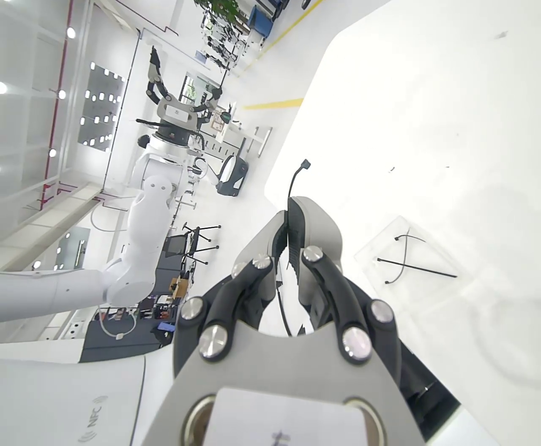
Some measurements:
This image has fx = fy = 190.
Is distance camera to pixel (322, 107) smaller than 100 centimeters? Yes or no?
yes

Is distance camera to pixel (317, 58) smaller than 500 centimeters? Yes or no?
yes

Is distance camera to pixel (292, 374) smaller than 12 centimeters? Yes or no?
yes

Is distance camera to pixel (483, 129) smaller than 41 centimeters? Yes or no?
yes

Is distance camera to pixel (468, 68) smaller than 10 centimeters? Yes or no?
no

